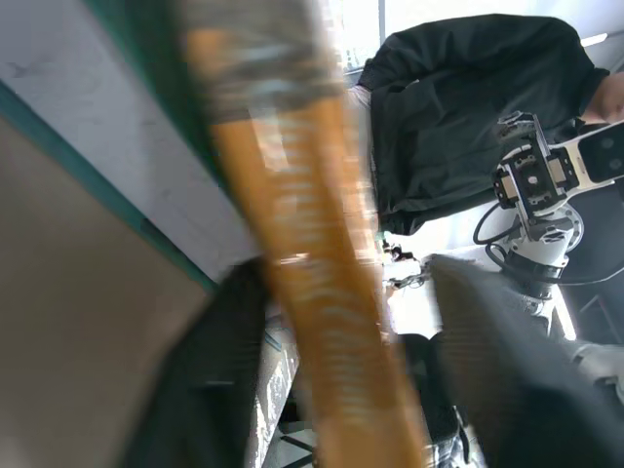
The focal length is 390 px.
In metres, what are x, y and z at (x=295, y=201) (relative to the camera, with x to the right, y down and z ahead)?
(-0.003, -0.007, 0.076)

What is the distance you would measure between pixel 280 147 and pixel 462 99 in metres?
0.924

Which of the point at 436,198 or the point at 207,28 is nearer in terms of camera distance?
the point at 207,28

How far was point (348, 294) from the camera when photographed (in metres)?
0.081

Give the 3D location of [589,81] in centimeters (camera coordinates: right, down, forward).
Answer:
(65.0, -36.2, 88.9)

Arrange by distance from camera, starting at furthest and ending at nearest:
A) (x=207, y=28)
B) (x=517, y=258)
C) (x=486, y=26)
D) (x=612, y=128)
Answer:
1. (x=486, y=26)
2. (x=517, y=258)
3. (x=612, y=128)
4. (x=207, y=28)

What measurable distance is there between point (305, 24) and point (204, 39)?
1.8cm

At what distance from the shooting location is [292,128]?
2.84 inches

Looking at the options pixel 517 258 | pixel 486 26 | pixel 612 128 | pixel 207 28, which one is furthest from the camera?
pixel 486 26

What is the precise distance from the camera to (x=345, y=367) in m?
0.089

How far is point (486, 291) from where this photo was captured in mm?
81

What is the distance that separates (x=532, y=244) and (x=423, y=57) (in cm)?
66.1

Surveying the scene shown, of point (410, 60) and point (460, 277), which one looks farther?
point (410, 60)

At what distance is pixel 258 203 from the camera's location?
75 millimetres

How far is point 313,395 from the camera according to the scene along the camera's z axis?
0.094 m

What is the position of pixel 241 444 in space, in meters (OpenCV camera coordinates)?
(-0.014, 0.041, 0.075)

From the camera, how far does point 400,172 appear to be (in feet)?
2.952

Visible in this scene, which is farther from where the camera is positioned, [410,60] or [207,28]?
[410,60]

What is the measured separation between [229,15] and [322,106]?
0.022m

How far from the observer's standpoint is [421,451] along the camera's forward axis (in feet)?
0.318

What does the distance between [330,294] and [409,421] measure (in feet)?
0.130

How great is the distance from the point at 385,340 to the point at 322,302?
0.018m

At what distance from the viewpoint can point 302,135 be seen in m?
0.073
